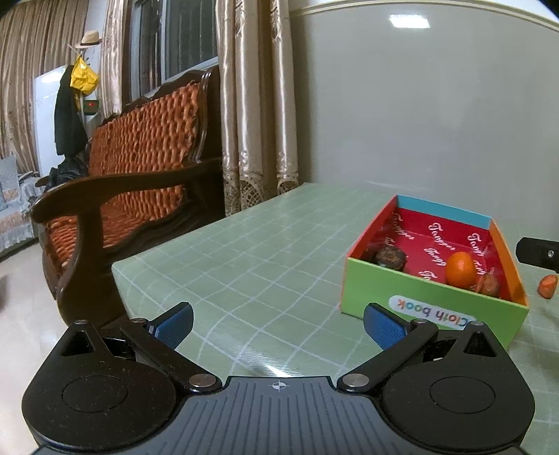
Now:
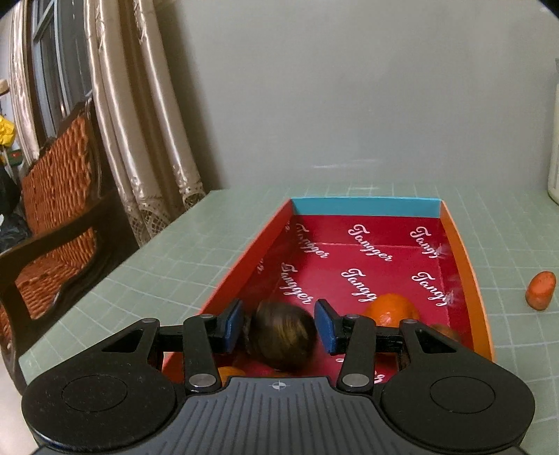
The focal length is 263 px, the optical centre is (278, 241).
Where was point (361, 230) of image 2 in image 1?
[437, 227]
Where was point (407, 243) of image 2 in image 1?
[464, 243]
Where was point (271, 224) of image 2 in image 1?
[389, 204]
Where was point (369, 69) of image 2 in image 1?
[454, 119]
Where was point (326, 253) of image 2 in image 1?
[412, 237]
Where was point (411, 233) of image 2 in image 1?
[468, 237]
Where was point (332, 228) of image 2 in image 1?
[418, 222]
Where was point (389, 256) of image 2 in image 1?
[453, 248]
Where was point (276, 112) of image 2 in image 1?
[376, 133]
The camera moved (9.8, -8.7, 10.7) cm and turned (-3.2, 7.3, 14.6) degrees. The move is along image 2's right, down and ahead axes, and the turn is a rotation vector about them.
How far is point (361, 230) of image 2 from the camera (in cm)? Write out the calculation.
Same point in image 1: (437, 227)
Lens distortion: too large to triangulate
Estimated depth ~ 27.8 cm
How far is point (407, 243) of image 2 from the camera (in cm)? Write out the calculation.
Same point in image 1: (464, 243)
Lens distortion: too large to triangulate
Estimated depth ~ 26.3 cm
